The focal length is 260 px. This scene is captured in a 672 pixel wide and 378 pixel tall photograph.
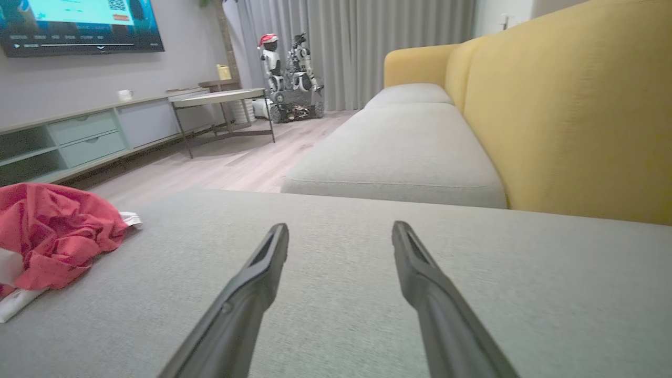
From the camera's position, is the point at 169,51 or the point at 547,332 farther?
the point at 169,51

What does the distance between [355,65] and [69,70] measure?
9.626ft

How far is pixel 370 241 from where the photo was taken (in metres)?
0.328

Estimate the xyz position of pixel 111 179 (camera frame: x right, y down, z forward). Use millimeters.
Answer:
(-1709, -72, 1939)

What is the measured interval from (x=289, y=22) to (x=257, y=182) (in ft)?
9.795

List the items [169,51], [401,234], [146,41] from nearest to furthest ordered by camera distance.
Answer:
[401,234]
[146,41]
[169,51]

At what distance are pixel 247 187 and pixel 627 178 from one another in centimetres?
150.4

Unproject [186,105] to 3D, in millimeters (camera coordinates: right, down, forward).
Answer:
(-1160, -650, 2050)

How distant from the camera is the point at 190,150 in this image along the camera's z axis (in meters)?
2.469

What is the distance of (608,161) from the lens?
413 millimetres

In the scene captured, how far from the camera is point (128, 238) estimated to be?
1.343 ft

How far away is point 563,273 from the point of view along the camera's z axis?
0.251 meters

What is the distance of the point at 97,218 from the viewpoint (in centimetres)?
38.3

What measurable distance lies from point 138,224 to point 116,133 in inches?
79.71

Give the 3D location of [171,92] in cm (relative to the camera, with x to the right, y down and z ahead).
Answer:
(-151.5, -88.7, 242.7)

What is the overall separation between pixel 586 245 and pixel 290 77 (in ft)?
12.041

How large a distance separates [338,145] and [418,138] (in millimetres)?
245

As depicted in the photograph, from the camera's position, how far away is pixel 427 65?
2569 mm

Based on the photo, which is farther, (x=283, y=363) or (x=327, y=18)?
(x=327, y=18)

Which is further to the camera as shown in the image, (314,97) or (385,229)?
(314,97)

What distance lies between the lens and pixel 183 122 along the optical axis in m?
2.473

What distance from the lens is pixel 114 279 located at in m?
0.315

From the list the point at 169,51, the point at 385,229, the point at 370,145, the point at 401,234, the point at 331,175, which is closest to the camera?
the point at 401,234
